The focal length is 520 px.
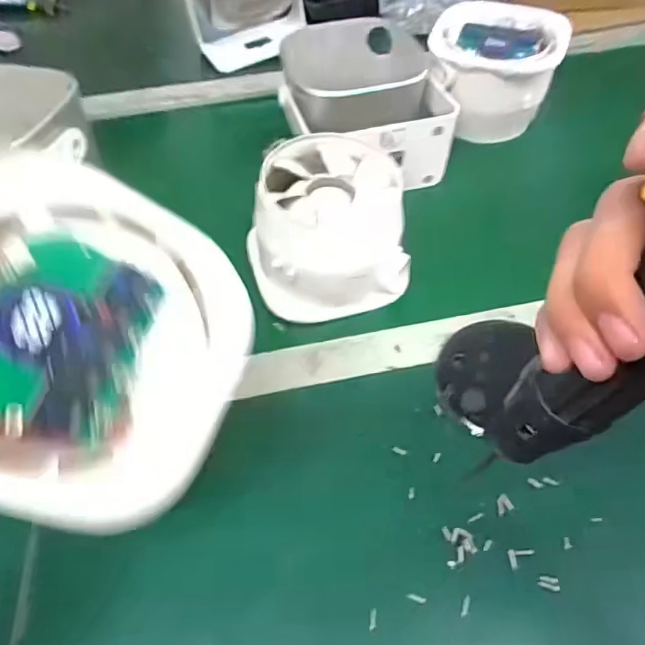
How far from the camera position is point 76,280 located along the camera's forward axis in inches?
9.09

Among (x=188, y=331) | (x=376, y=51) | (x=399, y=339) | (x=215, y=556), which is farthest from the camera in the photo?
(x=376, y=51)

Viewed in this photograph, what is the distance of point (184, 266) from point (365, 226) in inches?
8.13

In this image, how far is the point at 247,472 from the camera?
37.1 centimetres

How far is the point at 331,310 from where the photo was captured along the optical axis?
0.461 m

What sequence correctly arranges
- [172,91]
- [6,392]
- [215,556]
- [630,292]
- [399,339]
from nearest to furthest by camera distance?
1. [630,292]
2. [6,392]
3. [215,556]
4. [399,339]
5. [172,91]

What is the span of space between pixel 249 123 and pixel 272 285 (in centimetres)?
48.1

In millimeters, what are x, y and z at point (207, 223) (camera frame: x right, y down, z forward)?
(-191, -164, 873)

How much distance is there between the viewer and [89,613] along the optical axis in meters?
0.312

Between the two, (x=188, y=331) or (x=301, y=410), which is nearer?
(x=188, y=331)

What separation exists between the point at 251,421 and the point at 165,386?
13.9 cm

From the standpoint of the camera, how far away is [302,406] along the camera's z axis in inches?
15.41

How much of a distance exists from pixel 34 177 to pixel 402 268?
302 mm

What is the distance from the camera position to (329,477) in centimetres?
37.7

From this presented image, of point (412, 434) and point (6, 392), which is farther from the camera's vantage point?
point (412, 434)

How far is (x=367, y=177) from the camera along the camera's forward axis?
1.436 feet

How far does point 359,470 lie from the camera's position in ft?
1.239

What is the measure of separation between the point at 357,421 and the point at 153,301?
194 mm

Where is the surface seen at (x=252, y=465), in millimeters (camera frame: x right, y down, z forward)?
(-50, 102, 374)

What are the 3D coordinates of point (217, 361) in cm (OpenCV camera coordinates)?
(-5.3, 1.9, 26.2)

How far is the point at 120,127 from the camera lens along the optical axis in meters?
0.742

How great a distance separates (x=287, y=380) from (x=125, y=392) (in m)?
0.175

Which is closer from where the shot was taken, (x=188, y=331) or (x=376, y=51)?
(x=188, y=331)
